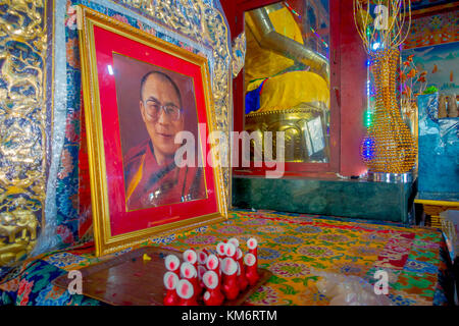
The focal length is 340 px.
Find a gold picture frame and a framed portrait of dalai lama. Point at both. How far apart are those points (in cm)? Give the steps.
Gold picture frame: at (112, 142), depth ≈ 95.3 cm
Framed portrait of dalai lama: at (146, 134), depth ≈ 105.6 cm
Offset in the image plane ≈ 7.4 cm
Depth offset = 105.6 - 95.3 = 10.3 cm
Total distance = √(offset in the image plane² + depth offset²) = √(7.4² + 10.3²) = 12.7 cm
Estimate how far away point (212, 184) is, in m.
1.267
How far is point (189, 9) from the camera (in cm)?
133.5
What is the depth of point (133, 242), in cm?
93.7
